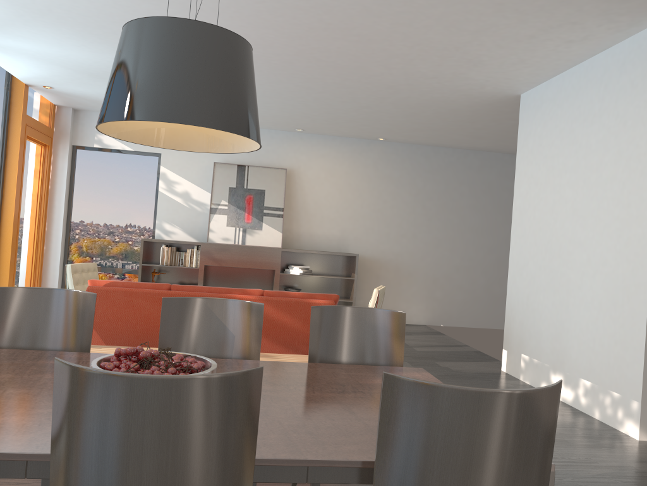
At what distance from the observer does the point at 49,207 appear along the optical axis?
888 centimetres

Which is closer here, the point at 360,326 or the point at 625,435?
the point at 360,326

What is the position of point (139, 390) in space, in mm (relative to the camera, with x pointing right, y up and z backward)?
(-383, -317, -1170)

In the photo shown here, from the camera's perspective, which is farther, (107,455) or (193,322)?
(193,322)

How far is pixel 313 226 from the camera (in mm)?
9590

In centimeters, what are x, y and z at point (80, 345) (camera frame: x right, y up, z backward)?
(-112, -49, -258)

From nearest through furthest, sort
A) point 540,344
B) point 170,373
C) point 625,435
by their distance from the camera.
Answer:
point 170,373 < point 625,435 < point 540,344

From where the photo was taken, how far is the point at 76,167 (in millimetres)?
9134

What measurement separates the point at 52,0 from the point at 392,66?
3.17m

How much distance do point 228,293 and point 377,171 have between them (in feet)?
18.4

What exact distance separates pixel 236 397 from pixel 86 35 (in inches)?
208

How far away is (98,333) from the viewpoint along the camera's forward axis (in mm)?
4527

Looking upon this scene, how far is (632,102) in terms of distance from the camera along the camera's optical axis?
4.49m

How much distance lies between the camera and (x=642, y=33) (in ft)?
14.5

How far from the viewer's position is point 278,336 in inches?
186

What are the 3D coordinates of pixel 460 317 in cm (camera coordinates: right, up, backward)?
(244, -142, -994)

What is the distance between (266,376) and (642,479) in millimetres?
2579

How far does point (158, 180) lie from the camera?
30.4ft

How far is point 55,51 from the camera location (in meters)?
6.10

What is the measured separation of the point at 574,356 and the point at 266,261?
497cm

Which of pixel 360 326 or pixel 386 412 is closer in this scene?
pixel 386 412

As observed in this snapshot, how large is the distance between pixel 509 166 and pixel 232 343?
847 centimetres

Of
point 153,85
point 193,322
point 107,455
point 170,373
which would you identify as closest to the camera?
point 107,455
